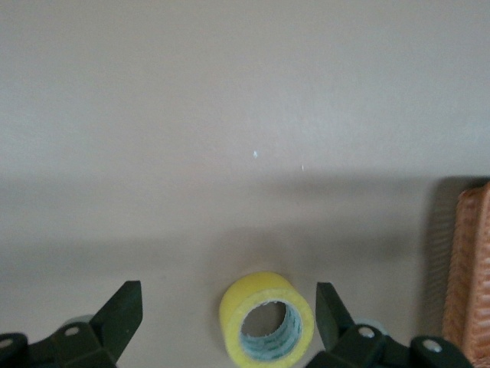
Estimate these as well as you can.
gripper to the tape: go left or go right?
Right.
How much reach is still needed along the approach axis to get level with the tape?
Approximately 18.7 centimetres.
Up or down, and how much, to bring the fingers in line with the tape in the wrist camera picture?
15.4 centimetres down.
